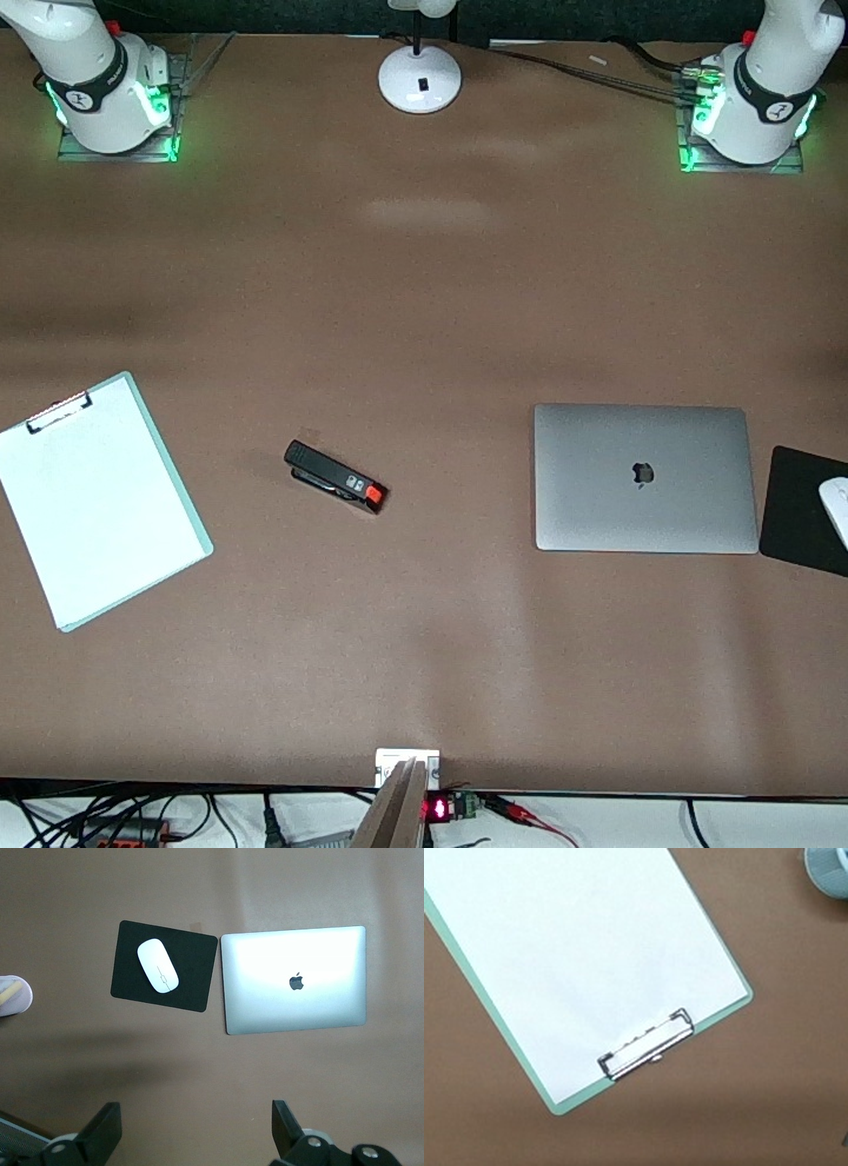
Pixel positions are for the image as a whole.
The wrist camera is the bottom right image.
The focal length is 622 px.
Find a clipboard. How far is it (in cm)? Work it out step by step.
Pixel: (567, 900)
Opposite edges: (465, 979), (667, 852)
Span in the image = sqrt((667 - 465)^2 + (979 - 852)^2) = 239 px
Physical span ≈ 22.2 cm
Distance from the camera = focal length * physical span / span in the image = 622 * 22.2 / 239 = 57.8 cm
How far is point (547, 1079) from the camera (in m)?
0.592
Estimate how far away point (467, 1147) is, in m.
0.604
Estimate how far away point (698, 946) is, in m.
0.572
